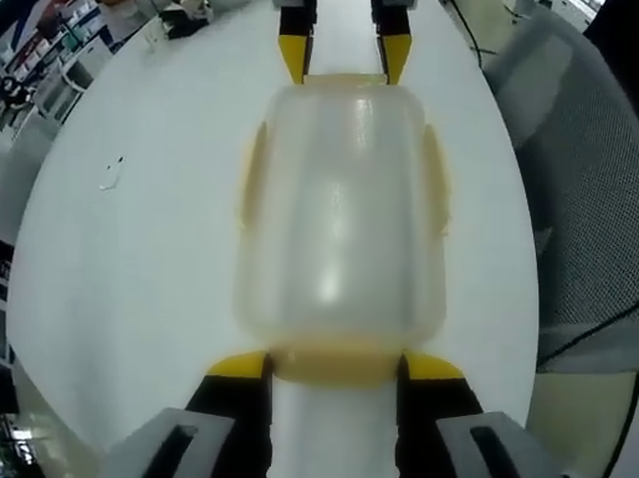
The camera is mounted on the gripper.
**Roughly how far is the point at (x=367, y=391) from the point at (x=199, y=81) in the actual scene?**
20.3 inches

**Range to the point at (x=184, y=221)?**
10.9 inches

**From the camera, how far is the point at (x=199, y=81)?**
14.7 inches

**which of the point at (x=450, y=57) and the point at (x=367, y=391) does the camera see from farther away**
the point at (x=450, y=57)

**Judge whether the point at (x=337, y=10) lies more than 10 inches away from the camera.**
yes

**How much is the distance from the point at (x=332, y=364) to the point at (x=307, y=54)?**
7.7 inches

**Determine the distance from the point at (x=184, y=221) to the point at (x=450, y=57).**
18.2 inches

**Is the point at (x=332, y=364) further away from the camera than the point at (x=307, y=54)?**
no

